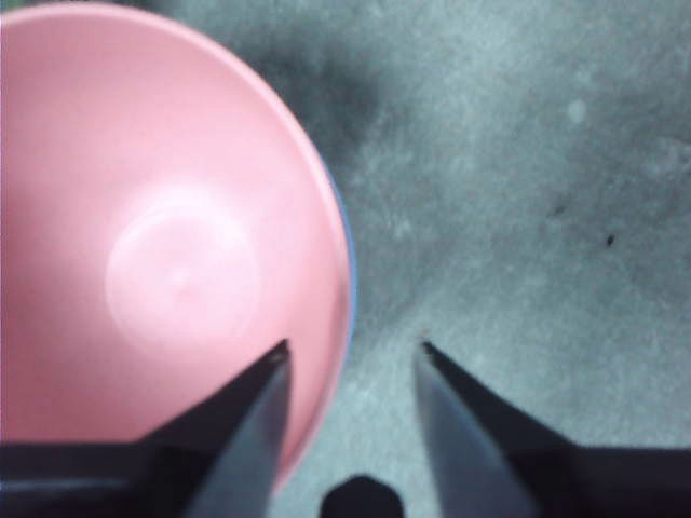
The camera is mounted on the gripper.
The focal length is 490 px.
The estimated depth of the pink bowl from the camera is 19.9 cm.
